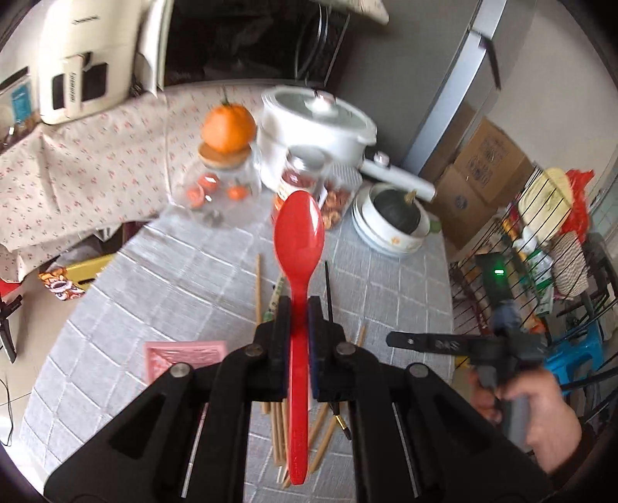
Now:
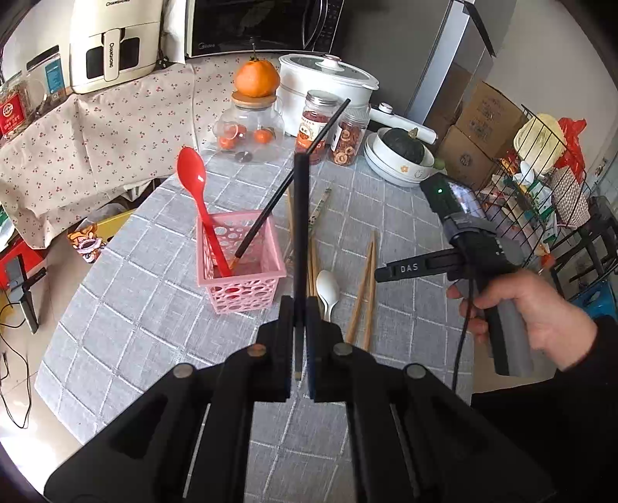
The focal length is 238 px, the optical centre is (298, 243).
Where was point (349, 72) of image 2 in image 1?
[343, 117]
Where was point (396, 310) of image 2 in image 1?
hidden
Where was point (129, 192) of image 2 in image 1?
[101, 232]
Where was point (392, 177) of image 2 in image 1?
[380, 248]
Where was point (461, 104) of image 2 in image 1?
[462, 142]
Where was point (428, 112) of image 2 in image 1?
[429, 155]
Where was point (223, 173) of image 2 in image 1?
[188, 241]
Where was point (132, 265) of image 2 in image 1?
[94, 348]
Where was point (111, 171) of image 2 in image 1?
[79, 213]
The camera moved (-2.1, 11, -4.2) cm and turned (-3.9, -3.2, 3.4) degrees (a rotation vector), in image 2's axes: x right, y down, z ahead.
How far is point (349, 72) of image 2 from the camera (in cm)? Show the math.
In image 1: (343, 117)
Lens distortion: too large to triangulate
Estimated depth: about 43.2 cm
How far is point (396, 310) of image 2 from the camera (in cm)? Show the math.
In image 1: hidden, so can't triangulate
Estimated depth: about 31.2 cm
